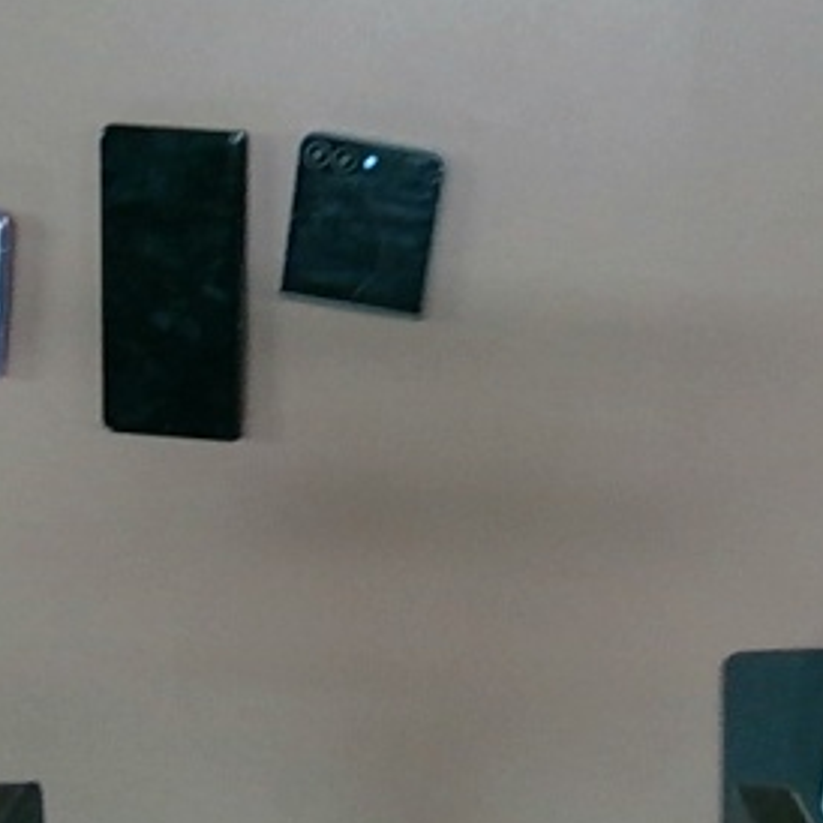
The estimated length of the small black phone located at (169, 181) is 6.1 inches.
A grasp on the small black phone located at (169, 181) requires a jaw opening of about 2.8 inches.
